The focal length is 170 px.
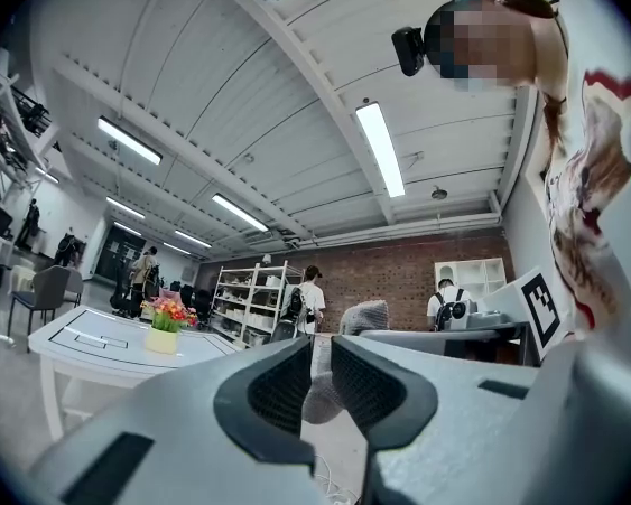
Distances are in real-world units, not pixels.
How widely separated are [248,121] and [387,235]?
2.82m

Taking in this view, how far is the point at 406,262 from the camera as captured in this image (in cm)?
278.8

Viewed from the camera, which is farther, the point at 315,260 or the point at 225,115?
the point at 315,260

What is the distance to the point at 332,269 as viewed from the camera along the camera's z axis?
3.62m

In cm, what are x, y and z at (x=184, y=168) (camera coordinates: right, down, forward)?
(-238.1, -153.0, 245.4)

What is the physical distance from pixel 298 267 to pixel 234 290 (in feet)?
7.65

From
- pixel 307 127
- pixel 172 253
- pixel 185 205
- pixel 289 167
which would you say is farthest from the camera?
pixel 172 253

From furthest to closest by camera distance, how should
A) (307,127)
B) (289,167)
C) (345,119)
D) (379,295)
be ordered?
(379,295), (289,167), (307,127), (345,119)

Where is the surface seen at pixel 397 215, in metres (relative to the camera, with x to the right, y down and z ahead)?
(1.534, -0.699, 2.961)

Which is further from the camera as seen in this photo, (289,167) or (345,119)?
(289,167)

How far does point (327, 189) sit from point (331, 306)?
2.21 metres

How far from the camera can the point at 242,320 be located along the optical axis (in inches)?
143.59

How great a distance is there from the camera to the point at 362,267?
3241 mm

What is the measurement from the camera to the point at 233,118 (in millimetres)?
1613

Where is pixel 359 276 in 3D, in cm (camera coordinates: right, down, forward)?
(84.8, 45.7, 320.6)

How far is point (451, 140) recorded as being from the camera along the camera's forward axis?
4.681ft

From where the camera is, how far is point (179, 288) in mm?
5102

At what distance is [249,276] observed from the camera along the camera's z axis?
4.42m

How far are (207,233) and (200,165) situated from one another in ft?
11.85

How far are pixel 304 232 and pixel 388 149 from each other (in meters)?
2.78

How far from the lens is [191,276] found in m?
5.46

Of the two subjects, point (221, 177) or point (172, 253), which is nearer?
point (221, 177)

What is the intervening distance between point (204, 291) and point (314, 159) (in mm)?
5037
